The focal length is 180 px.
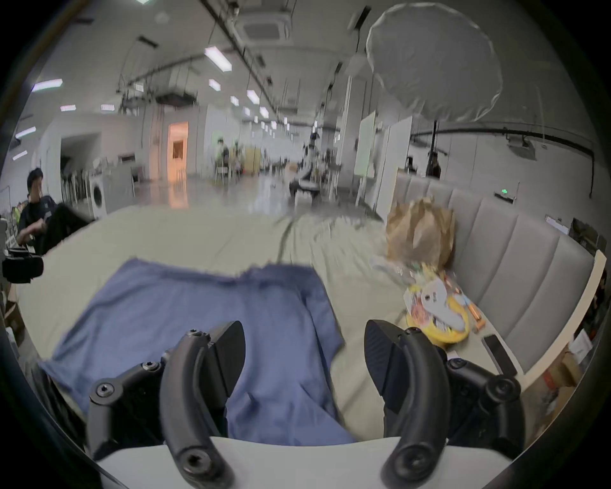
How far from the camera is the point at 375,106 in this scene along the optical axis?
465.0 cm

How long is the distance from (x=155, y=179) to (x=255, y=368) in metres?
8.188

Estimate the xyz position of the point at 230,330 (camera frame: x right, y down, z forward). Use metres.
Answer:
(-0.033, 0.038, 0.070)

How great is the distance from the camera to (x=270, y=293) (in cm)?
40.6

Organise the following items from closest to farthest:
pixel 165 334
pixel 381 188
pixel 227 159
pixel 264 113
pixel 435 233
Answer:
1. pixel 165 334
2. pixel 435 233
3. pixel 381 188
4. pixel 227 159
5. pixel 264 113

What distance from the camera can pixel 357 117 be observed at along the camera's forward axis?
4805mm

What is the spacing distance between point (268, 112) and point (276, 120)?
1.559 ft

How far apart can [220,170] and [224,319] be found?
234.87 inches

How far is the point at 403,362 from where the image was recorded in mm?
47

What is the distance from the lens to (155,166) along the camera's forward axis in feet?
16.417

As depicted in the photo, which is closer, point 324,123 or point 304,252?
point 304,252

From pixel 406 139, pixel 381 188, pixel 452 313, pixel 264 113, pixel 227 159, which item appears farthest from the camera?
pixel 264 113

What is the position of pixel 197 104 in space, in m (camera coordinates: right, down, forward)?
(-4.135, -5.337, 4.664)

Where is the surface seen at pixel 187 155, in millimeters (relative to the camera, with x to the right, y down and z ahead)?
(-4564, -3451, 5434)

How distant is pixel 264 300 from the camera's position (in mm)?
393

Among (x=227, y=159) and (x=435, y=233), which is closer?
(x=435, y=233)

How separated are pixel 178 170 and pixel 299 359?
310.87 inches

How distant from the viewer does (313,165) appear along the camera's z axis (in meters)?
3.833

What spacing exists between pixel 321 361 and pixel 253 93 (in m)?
8.261

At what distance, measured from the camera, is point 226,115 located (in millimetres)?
5391

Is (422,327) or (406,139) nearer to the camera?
(422,327)

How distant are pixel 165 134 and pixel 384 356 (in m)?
8.450

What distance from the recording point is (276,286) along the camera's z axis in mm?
419
